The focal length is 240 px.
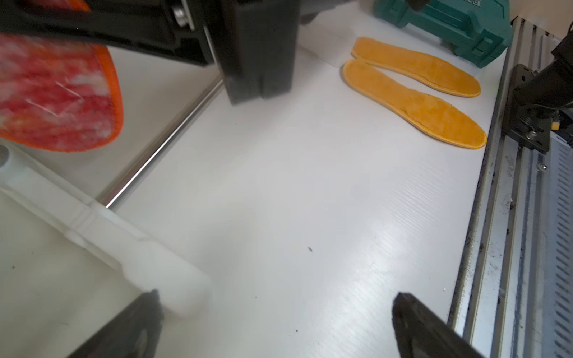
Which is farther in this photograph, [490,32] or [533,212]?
[490,32]

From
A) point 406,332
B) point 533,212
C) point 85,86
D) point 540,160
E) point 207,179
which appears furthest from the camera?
point 540,160

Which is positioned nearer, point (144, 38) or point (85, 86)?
point (144, 38)

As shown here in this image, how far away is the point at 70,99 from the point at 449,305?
0.36 meters

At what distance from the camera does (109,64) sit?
116 mm

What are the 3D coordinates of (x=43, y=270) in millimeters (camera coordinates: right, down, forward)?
(-208, 73, 200)

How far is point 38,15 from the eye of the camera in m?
0.08

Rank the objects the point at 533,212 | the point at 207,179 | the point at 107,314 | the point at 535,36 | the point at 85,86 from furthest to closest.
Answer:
1. the point at 535,36
2. the point at 533,212
3. the point at 207,179
4. the point at 107,314
5. the point at 85,86

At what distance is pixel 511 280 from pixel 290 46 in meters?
0.36

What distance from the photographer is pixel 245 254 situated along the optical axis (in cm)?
24.0

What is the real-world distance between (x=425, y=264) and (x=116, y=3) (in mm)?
329

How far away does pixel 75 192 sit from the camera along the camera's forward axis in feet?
0.64

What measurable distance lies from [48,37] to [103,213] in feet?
0.45

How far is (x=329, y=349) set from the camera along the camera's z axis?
0.734ft

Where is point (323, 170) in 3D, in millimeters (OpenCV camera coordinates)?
(45, -11, 298)

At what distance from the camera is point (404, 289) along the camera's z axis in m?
0.26

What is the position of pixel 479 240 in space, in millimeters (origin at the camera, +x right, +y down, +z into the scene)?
(233, 69, 303)

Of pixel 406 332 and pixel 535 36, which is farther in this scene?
pixel 535 36

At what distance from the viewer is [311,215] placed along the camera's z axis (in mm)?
271

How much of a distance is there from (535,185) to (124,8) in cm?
50.4

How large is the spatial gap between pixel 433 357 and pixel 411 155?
0.30 metres

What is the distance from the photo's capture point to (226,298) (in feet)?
0.73

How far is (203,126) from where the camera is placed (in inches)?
11.29
